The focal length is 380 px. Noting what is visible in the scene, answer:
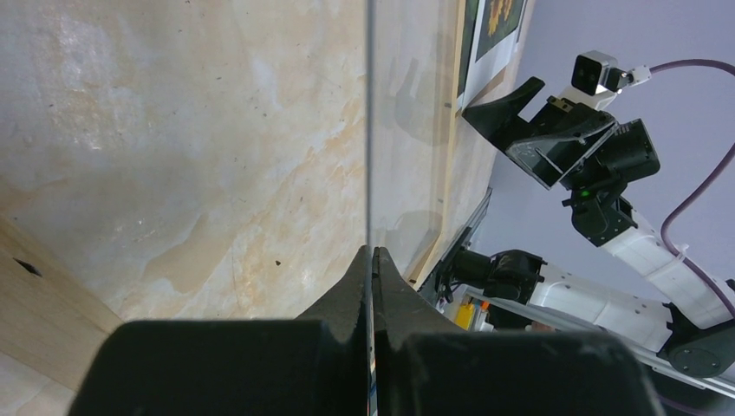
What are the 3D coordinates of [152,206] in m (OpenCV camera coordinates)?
(-0.075, 0.000, 0.126)

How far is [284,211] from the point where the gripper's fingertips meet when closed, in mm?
67

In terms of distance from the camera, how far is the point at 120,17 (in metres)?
0.101

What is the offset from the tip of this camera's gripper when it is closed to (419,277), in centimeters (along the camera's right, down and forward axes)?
(5.9, 6.9, 32.8)

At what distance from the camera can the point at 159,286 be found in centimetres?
13.8

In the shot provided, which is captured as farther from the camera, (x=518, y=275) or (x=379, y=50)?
(x=518, y=275)

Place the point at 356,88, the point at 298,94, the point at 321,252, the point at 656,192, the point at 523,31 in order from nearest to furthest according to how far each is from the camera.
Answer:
the point at 298,94 → the point at 356,88 → the point at 321,252 → the point at 523,31 → the point at 656,192

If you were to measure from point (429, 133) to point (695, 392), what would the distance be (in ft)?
2.361

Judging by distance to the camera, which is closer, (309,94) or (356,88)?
(309,94)

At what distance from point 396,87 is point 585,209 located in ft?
1.194

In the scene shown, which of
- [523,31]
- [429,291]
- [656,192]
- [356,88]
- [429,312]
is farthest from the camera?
[656,192]

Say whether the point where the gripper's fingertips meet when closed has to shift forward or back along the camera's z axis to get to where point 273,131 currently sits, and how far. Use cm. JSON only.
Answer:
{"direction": "forward", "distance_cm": 2.0}

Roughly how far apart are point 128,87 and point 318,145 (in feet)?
0.346

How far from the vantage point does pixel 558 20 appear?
0.754m

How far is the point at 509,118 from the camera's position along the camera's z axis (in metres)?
0.473

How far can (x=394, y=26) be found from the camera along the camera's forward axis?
0.806 ft

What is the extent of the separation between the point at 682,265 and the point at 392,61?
508mm

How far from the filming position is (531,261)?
646 millimetres

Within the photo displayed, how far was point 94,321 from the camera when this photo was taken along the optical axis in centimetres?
11.9

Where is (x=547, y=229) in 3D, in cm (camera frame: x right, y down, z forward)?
(43.0, 5.3, 92.4)

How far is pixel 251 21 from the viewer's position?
14.0cm

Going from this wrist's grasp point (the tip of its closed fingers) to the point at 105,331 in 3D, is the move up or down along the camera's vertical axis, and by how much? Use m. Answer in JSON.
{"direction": "down", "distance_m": 0.022}

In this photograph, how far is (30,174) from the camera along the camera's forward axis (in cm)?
9.3

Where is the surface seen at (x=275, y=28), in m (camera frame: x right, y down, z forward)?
(-0.040, -0.073, 0.151)

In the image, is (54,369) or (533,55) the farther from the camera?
(533,55)

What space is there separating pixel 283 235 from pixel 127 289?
8.3 cm

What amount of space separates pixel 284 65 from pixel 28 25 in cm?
9.0
